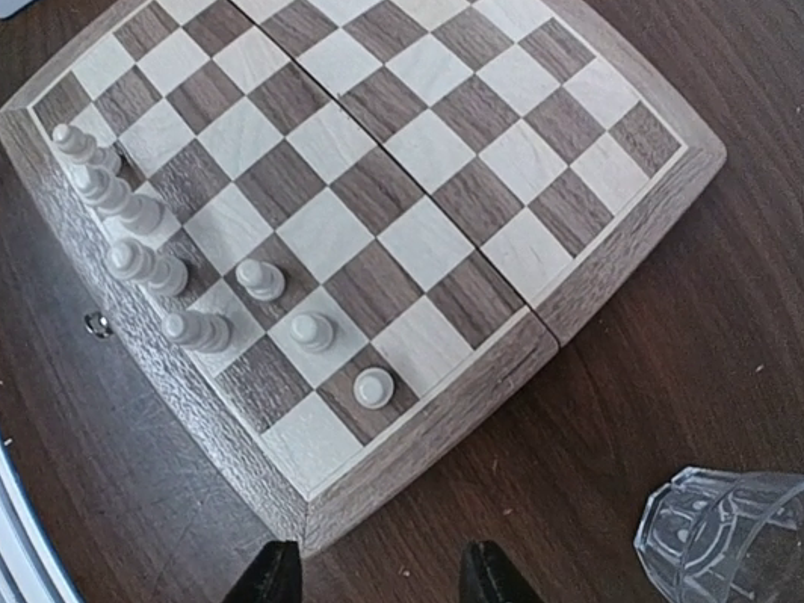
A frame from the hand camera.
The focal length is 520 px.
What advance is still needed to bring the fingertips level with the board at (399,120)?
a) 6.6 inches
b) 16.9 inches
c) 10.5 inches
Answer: a
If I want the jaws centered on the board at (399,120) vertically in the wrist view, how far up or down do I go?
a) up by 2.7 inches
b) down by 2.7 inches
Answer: a
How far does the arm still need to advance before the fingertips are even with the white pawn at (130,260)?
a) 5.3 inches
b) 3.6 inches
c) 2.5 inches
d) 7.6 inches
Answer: b
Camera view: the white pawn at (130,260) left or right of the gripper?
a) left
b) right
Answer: a
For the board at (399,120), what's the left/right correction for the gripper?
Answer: right by 0.4 inches
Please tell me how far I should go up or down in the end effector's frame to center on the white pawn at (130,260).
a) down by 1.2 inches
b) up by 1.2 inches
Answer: b
